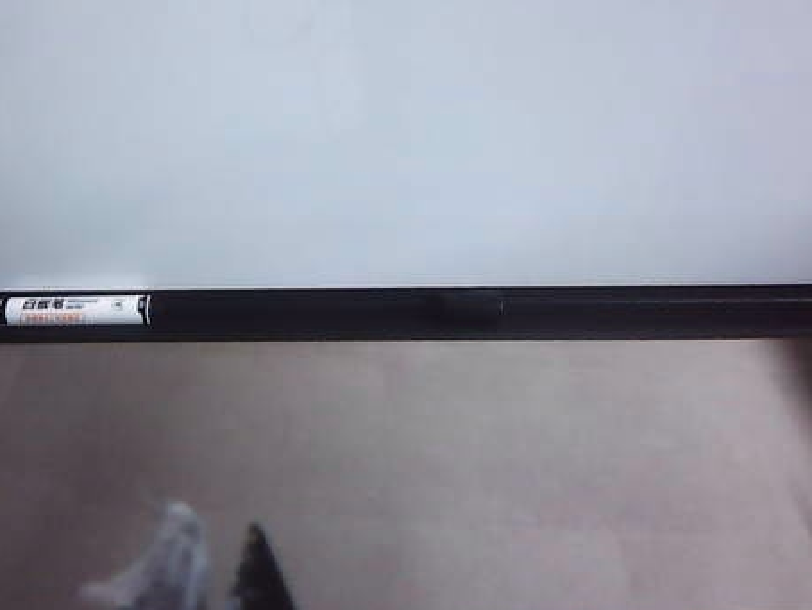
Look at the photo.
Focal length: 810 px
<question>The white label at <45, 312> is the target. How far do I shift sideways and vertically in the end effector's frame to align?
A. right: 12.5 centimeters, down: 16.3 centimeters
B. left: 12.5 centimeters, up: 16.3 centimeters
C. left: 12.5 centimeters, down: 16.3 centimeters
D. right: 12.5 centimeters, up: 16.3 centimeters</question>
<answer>C</answer>
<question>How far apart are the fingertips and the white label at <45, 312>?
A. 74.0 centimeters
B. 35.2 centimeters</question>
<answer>B</answer>
